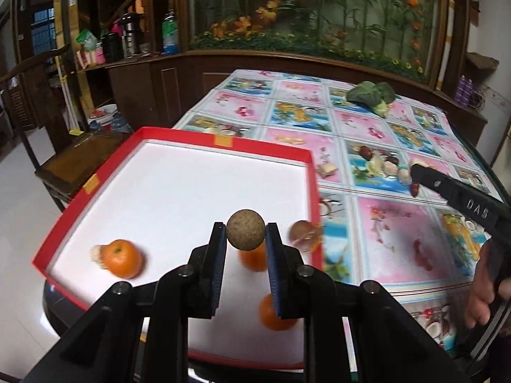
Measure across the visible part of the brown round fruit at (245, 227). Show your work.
Physical size ≈ 2.4 cm
Endpoints: (245, 209), (245, 251)
Size in the image = 251 - 209 = 42 px
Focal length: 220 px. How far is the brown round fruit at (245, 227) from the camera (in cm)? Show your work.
Distance = focal length * physical size / size in the image = 220 * 2.4 / 42 = 12.6 cm
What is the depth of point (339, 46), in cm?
107.6
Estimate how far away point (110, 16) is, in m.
1.272
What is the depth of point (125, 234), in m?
0.186
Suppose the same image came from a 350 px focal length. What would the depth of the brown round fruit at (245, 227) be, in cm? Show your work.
Distance = focal length * physical size / size in the image = 350 * 2.4 / 42 = 20.0 cm
